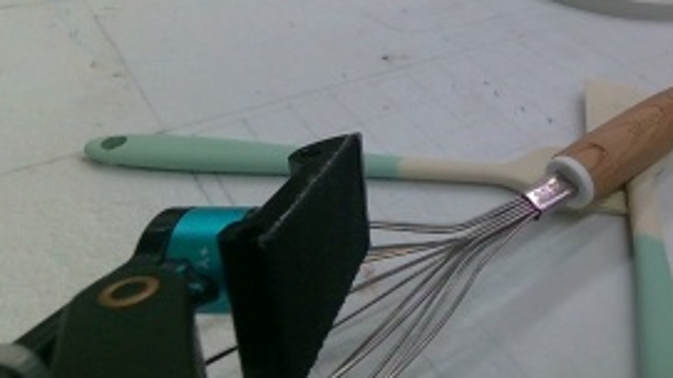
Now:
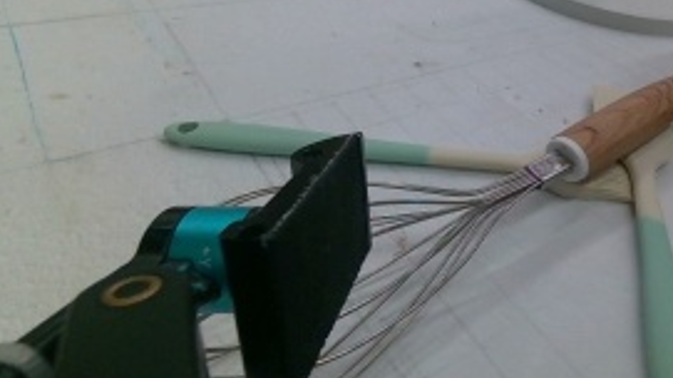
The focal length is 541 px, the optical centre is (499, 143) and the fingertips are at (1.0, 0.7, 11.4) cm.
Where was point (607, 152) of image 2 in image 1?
[615, 174]
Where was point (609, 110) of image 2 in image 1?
[618, 123]
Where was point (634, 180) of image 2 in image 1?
[630, 190]
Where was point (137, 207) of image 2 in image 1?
[47, 245]
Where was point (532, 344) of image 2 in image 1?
out of view
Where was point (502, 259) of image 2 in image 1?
[493, 298]
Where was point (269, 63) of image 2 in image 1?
[215, 60]
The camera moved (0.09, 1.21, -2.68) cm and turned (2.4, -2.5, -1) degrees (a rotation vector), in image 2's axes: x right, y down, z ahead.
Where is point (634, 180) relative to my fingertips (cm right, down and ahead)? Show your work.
Match in image 1: (630, 190)
Lens distortion: small
With the camera's turn undone = (630, 190) rotated by (-2.4, 2.5, 1) degrees = (655, 216)
Disparity in y = 216 - 180 = 36 px
Pixels from centre = 216 - 143 = 73 px
Depth = (focal length * move down - pixels from centre * move ahead) / disparity = (541 * 1.21 - 73 * (-2.68)) / 36 = (654.61 - (-195.64)) / 36 = 850.25 / 36 = 23.6 cm
Right of the camera = (x - centre x) * depth / focal length = (634 - 499) * 23.6 / 541 = 5.9 cm
Down from the camera = (y - centre y) * depth / focal length = (180 - 143) * 23.6 / 541 = 1.6 cm
Offset = (right, down, depth) - fingertips = (5.9, 1.6, 23.6) - (1.0, 0.7, 11.4) = (4.9, 0.9, 12.2) cm
Between the fingers? no
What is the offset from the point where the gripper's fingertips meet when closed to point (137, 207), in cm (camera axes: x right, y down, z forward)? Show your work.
Match in image 1: (47, 245)
Lens distortion: small
With the camera's turn undone = (47, 245) rotated by (-2.4, 2.5, 1) degrees = (80, 257)
Disparity in x = 80 - 137 = -57 px
Pixels from centre = 80 - 499 = -419 px
Depth = (focal length * move right - pixels from centre * move ahead) / disparity = (541 * 0.09 - (-419) * (-2.68)) / (-57) = (48.69 - 1122.92) / (-57) = -1074.23 / (-57) = 18.8 cm
Right of the camera = (x - centre x) * depth / focal length = (137 - 499) * 18.8 / 541 = -12.6 cm
Down from the camera = (y - centre y) * depth / focal length = (207 - 143) * 18.8 / 541 = 2.2 cm
Offset = (right, down, depth) - fingertips = (-12.6, 2.2, 18.8) - (1.0, 0.7, 11.4) = (-13.6, 1.5, 7.4) cm
Between the fingers? no
